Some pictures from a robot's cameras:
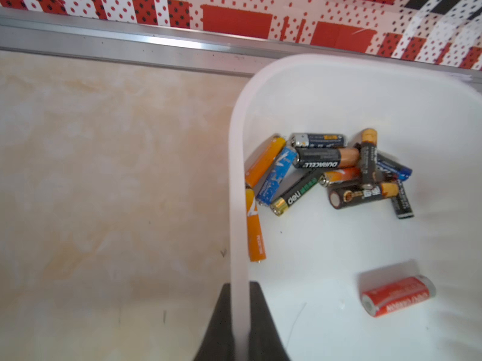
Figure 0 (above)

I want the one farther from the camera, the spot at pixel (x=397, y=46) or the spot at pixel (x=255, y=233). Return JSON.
{"value": "spot at pixel (x=397, y=46)"}
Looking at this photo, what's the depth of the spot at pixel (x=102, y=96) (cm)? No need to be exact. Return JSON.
{"value_cm": 15}
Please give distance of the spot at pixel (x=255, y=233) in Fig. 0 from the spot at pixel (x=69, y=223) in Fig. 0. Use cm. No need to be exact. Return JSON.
{"value_cm": 12}
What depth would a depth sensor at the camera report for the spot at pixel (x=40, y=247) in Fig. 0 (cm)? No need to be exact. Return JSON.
{"value_cm": 12}
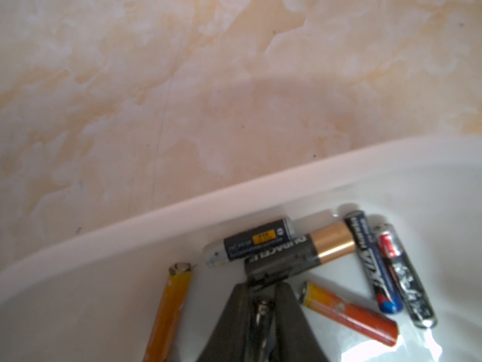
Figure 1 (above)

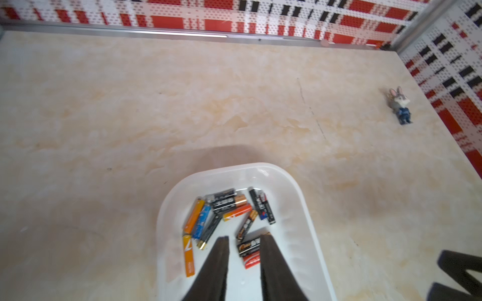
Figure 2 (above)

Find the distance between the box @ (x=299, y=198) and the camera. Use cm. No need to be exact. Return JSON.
{"value_cm": 21}
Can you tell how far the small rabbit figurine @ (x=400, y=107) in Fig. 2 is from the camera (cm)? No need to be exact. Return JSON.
{"value_cm": 38}
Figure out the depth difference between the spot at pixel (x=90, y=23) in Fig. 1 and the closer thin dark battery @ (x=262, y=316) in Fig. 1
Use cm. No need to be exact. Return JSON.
{"value_cm": 3}
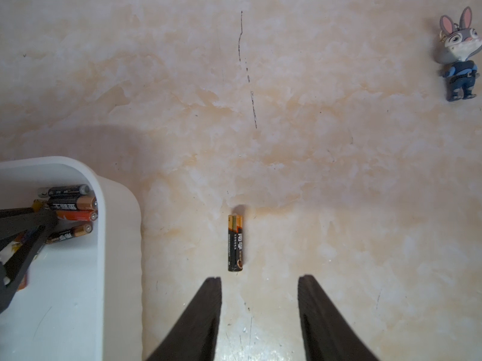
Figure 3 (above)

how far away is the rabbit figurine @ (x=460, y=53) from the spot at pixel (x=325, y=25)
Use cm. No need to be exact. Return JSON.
{"value_cm": 14}
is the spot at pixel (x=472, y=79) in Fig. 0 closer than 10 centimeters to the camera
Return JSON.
{"value": false}
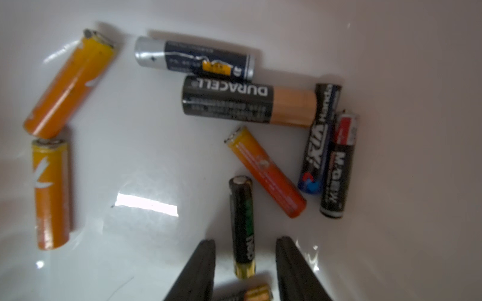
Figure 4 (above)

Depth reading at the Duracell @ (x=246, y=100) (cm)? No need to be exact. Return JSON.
{"value_cm": 7}
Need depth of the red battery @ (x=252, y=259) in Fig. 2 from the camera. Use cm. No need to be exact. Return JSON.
{"value_cm": 22}
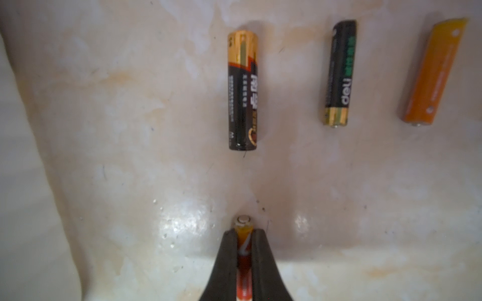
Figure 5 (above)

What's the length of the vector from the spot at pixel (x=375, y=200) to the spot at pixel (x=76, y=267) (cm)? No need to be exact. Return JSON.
{"value_cm": 18}
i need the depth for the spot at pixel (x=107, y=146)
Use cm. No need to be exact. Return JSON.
{"value_cm": 9}
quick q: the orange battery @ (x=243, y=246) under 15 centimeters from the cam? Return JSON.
{"value": true}
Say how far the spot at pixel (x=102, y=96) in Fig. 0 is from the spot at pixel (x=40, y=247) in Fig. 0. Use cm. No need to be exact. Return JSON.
{"value_cm": 10}
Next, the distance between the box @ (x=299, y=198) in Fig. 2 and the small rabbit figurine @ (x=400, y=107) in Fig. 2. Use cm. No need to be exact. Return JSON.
{"value_cm": 37}
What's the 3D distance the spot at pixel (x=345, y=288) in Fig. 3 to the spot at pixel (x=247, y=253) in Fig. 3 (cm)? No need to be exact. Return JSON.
{"value_cm": 10}
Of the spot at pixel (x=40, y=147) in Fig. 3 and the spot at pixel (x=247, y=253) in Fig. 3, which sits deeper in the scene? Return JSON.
{"value": "spot at pixel (x=40, y=147) in Fig. 3"}
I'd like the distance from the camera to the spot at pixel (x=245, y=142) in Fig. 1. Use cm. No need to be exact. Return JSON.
{"value_cm": 10}
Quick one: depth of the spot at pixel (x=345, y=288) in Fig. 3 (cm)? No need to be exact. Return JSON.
{"value_cm": 19}
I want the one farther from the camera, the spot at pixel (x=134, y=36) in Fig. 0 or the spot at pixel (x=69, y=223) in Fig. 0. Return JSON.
{"value": "spot at pixel (x=134, y=36) in Fig. 0"}
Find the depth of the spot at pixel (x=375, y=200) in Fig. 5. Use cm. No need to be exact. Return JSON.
{"value_cm": 10}
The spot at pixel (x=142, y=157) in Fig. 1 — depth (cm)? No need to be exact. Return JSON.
{"value_cm": 11}
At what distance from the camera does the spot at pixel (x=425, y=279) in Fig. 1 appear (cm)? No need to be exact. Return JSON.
{"value_cm": 9}
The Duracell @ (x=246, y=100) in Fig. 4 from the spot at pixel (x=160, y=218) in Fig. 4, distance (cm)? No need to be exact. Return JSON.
{"value_cm": 6}
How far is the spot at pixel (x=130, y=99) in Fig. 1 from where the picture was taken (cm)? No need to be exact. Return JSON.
{"value_cm": 11}
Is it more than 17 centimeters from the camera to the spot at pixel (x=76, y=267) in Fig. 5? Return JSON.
{"value": false}
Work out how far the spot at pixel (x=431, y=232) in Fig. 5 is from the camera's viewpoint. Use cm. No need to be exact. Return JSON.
{"value_cm": 10}
